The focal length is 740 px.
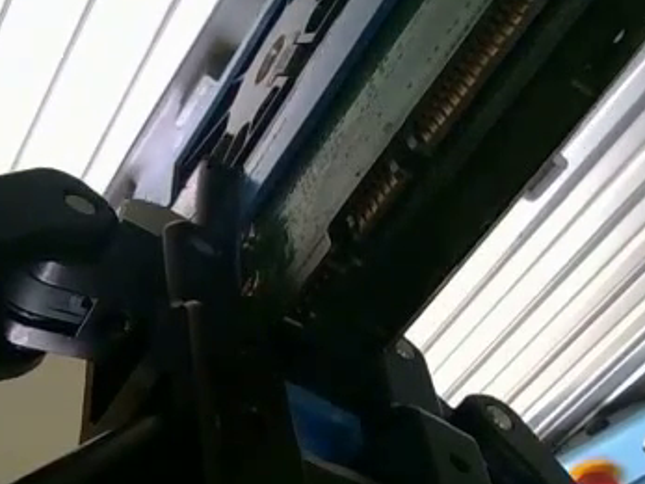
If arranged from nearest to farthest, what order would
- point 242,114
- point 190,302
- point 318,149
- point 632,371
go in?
1. point 190,302
2. point 318,149
3. point 242,114
4. point 632,371

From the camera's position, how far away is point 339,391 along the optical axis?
0.393 ft

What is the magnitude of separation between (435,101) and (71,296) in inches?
2.32

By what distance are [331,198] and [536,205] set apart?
1.218 ft

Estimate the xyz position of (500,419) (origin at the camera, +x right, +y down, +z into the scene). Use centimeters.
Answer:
(2.8, 2.8, 12.0)

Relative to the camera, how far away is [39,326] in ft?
0.33

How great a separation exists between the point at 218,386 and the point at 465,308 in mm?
426

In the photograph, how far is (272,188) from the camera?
0.14 m

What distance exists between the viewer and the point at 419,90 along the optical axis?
0.11 metres

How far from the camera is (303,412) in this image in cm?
11.3

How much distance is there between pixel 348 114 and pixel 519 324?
0.41 metres

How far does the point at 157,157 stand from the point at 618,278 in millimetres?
302

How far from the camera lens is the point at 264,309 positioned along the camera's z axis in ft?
0.39

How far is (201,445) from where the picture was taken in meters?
0.08

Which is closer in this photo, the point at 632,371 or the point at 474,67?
the point at 474,67

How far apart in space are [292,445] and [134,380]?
0.03 m

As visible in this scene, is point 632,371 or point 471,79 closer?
point 471,79

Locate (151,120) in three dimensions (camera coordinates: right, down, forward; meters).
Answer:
(-0.100, -0.071, 0.423)

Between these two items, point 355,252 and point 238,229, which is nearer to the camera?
point 355,252

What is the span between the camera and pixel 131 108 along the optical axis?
420mm

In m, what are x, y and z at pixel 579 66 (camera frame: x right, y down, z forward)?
(0.034, -0.023, 0.103)

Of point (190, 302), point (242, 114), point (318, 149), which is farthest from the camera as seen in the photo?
point (242, 114)

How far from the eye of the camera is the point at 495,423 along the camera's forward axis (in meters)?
0.12
